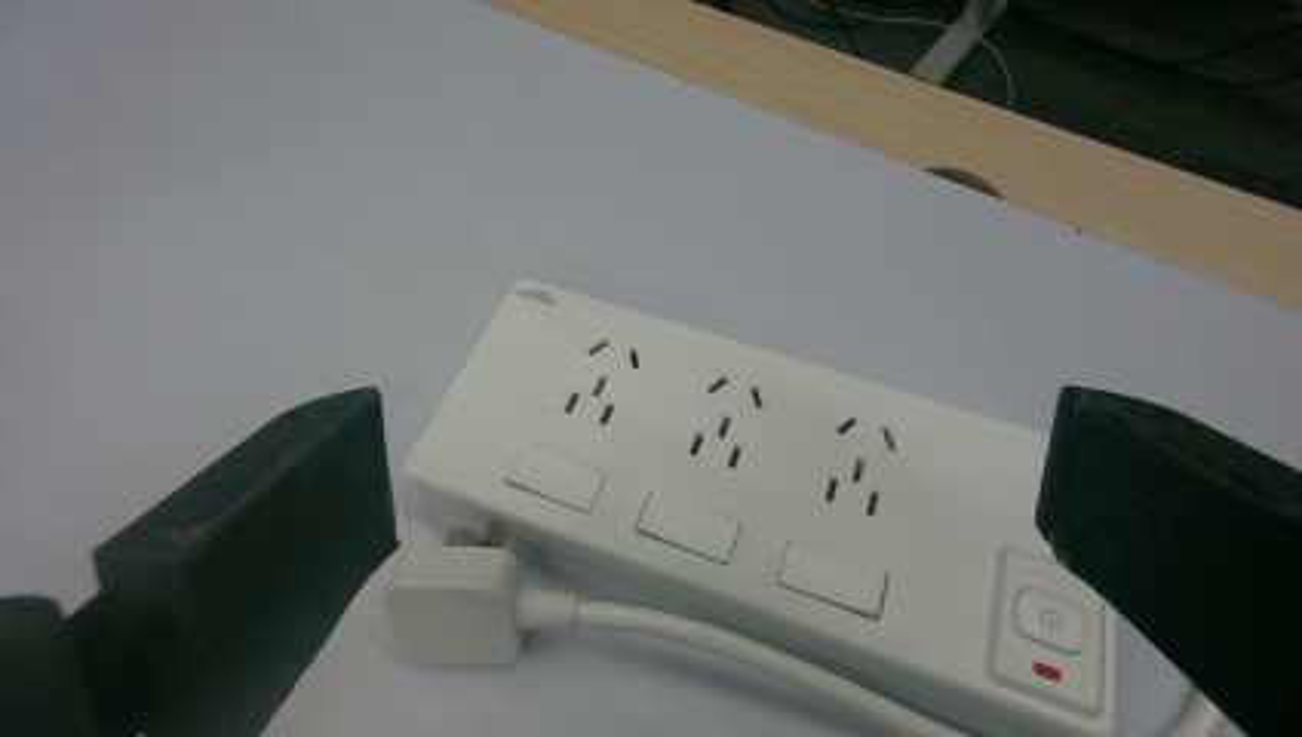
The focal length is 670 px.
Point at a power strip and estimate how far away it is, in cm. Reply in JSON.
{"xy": [753, 508], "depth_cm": 20.3}
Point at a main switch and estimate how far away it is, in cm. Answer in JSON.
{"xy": [1054, 637], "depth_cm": 17.9}
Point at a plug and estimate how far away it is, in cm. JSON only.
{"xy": [459, 603], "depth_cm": 18.4}
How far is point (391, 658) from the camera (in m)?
0.206
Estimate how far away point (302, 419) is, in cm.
7.9
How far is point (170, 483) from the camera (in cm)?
24.0
